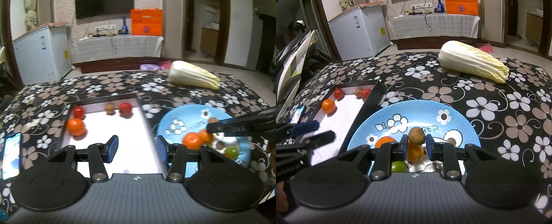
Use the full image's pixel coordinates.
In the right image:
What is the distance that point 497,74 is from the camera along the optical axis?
0.27 meters

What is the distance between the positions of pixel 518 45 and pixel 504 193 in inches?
107.70

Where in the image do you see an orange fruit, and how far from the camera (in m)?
[415, 152], 0.172 m

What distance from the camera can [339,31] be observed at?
1563 millimetres

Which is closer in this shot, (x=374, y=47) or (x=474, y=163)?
(x=474, y=163)

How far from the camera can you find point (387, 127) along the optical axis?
235mm

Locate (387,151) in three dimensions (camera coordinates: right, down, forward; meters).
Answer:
(-0.020, 0.032, 0.085)

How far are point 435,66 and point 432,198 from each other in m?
0.39

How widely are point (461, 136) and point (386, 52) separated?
2000 mm

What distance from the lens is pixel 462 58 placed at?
298 mm

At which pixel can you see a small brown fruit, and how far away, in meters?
(416, 136), 0.138 meters

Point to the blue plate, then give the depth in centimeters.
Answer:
(457,119), 20.1 centimeters

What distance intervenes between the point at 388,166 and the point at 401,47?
1999 mm

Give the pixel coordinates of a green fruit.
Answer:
(399, 166)

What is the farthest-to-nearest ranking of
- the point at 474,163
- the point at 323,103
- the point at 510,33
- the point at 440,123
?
the point at 510,33 → the point at 323,103 → the point at 440,123 → the point at 474,163

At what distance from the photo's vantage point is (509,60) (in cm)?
37.0

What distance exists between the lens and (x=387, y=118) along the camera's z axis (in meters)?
0.24

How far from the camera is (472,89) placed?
28.8 centimetres

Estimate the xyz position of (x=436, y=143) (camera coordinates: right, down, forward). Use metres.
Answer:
(0.017, 0.031, 0.104)

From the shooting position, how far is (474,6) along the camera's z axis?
102.9 cm

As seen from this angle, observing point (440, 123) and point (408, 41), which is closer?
point (440, 123)
